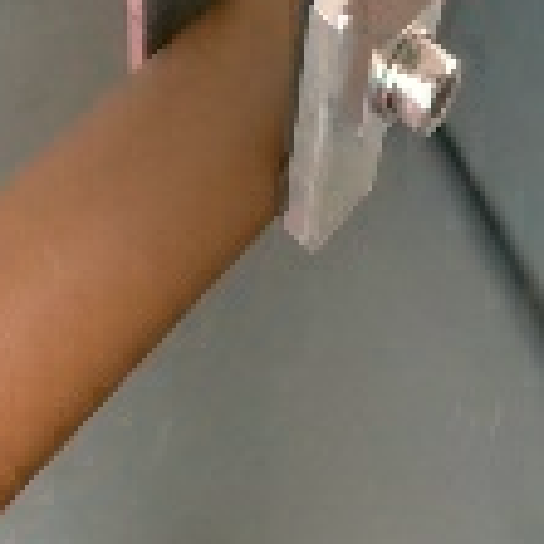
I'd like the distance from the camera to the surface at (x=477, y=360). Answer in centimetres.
34.4 centimetres
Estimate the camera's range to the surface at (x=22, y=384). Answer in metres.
0.116 metres
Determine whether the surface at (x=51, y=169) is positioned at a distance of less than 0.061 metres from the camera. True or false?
false
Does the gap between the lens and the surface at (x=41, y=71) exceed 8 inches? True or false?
true
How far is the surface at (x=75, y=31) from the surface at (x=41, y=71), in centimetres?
2.0 centimetres
